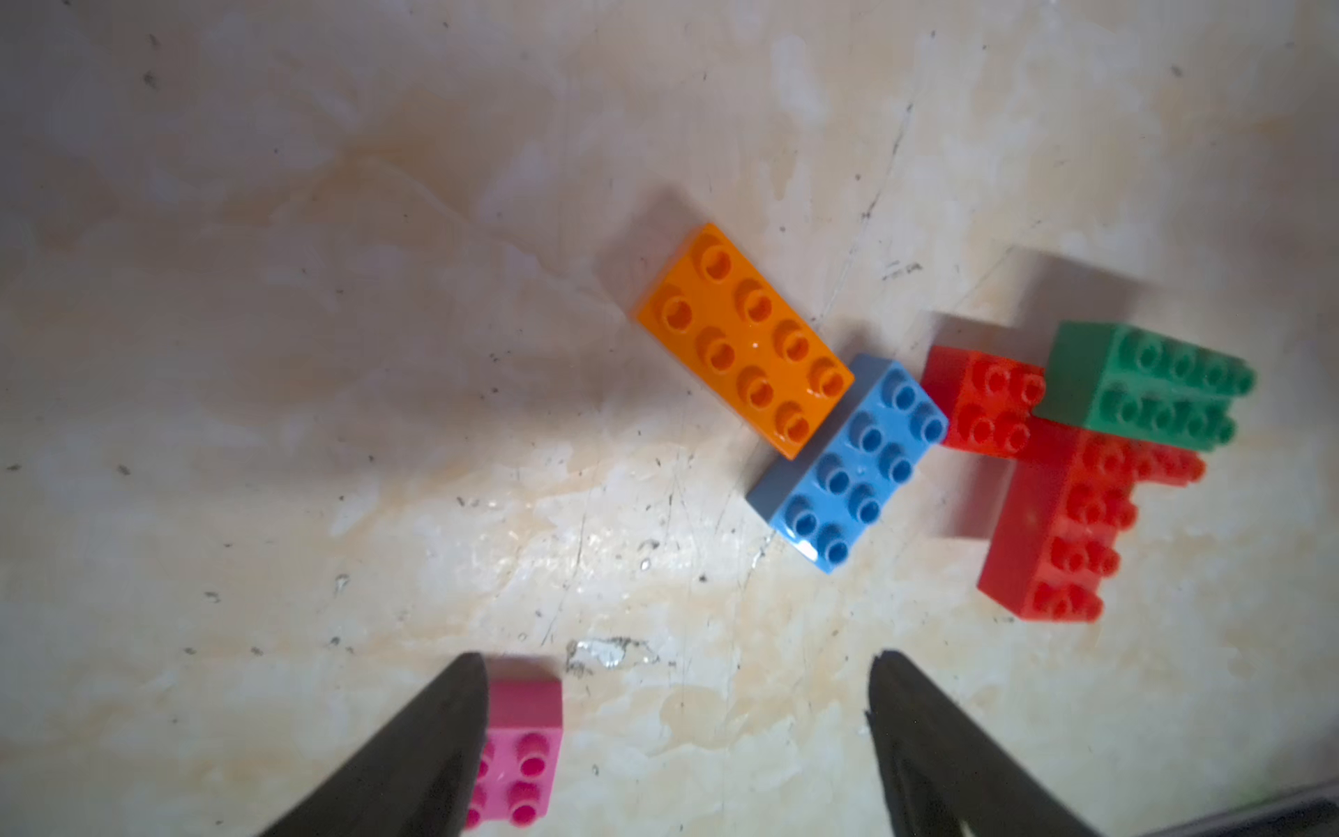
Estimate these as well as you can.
Side to side, the width of the orange lego brick seen at (713, 309) is about 31 mm.
The longest side of the orange lego brick seen at (713, 309) is approximately 64 mm.
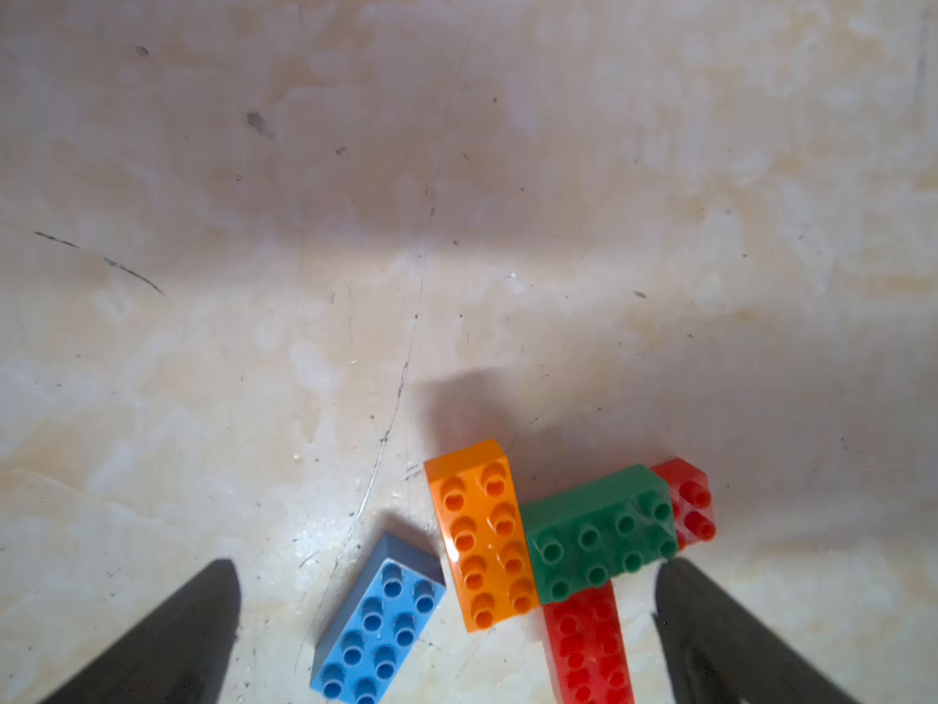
The longest side of the green brick seen at (599, 530) is approximately 62 mm.
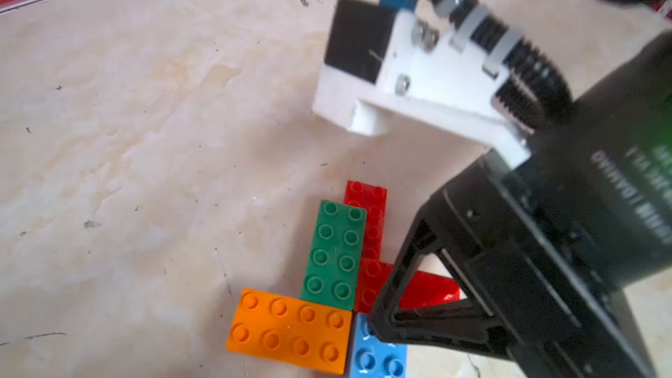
The longest side of the orange brick seen at (291, 330) is approximately 63 mm.
